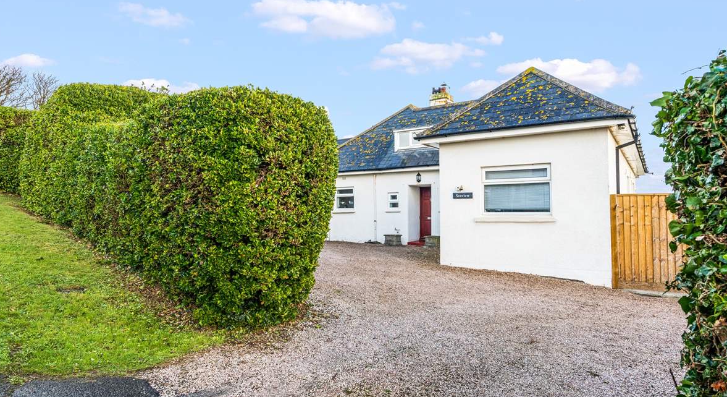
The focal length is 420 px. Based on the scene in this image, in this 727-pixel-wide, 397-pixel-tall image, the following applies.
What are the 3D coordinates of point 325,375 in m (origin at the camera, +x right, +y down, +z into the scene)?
(-0.38, 1.78, 4.22)

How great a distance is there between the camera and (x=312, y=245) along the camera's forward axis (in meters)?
5.41

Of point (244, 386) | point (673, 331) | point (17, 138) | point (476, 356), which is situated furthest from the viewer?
point (17, 138)

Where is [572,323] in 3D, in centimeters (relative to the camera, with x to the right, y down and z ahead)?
(313, 186, 629)

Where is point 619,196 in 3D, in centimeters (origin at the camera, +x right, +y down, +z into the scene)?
(566, -3, 928)

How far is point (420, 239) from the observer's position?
54.3ft

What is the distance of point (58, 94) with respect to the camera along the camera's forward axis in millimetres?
10919

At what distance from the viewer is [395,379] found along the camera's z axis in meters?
4.10

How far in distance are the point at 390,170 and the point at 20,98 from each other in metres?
22.6

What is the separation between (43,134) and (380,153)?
36.9ft

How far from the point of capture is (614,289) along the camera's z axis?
9117mm

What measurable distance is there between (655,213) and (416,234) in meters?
8.69

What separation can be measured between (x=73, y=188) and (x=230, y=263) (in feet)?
19.0

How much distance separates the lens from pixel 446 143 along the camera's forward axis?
1111cm

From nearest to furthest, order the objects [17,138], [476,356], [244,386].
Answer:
[244,386] → [476,356] → [17,138]

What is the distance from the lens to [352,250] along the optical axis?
46.0ft

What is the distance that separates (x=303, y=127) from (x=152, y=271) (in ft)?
9.59

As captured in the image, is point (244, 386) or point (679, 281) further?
point (244, 386)

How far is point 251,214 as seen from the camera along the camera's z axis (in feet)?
15.6

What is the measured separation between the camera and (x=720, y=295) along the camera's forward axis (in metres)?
1.67

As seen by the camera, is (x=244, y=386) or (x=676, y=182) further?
(x=244, y=386)

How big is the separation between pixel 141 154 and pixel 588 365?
6057mm
